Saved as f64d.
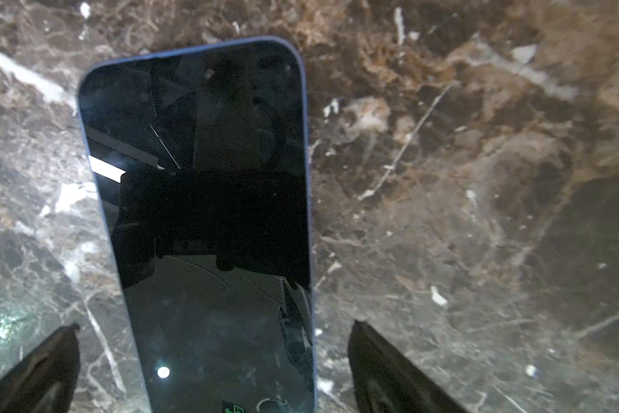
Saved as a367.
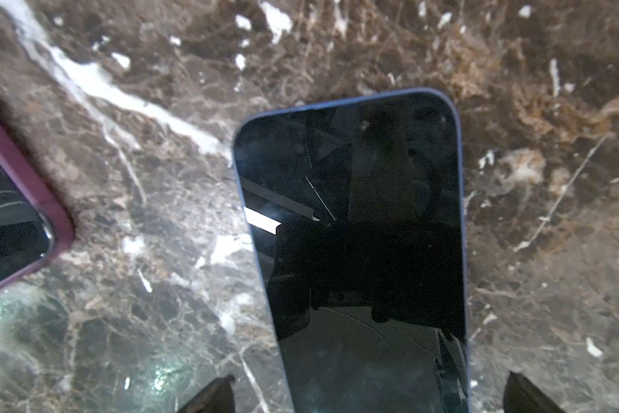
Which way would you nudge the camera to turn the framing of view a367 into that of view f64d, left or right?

right

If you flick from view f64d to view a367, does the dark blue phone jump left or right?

right

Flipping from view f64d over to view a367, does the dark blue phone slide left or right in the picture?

right

